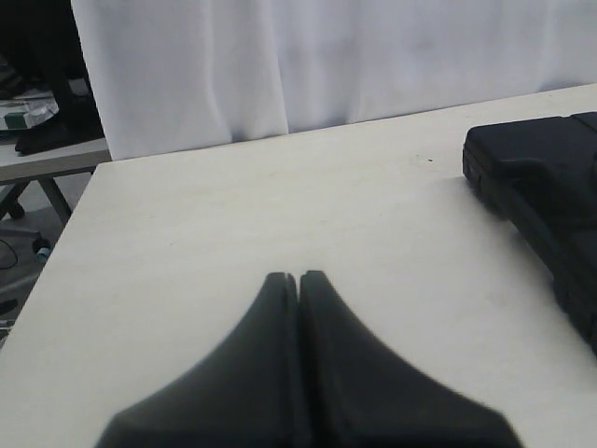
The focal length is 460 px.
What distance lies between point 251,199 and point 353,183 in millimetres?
115

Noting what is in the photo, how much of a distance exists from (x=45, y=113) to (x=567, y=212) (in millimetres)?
746

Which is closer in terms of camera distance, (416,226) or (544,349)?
(544,349)

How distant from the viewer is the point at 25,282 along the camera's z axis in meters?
1.524

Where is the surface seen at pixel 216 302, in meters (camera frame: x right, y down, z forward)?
(-0.065, 0.082, 0.377)

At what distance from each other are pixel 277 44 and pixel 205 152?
17.2 centimetres

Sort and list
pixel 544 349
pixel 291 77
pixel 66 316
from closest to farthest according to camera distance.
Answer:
pixel 544 349, pixel 66 316, pixel 291 77

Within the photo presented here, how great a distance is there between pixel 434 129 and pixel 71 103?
1.852ft

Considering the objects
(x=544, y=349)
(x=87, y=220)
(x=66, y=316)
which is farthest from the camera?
(x=87, y=220)

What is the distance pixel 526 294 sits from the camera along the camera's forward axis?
34.7 cm

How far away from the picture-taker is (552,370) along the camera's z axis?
291 mm

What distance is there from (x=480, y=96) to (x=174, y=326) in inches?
22.13

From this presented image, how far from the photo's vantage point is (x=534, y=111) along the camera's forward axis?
606 mm

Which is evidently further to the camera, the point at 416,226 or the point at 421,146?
the point at 421,146

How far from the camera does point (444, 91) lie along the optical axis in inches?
26.80

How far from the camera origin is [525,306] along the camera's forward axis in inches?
13.24

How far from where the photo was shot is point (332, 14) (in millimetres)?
594

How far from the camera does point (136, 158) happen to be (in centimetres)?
63.4

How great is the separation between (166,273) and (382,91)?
1.350ft

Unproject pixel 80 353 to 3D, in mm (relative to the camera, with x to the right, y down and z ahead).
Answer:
(-163, 113, 349)

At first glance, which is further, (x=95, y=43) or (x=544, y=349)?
(x=95, y=43)

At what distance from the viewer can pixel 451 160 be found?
1.734 feet

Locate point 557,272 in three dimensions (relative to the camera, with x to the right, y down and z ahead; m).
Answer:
(0.180, 0.048, 0.320)
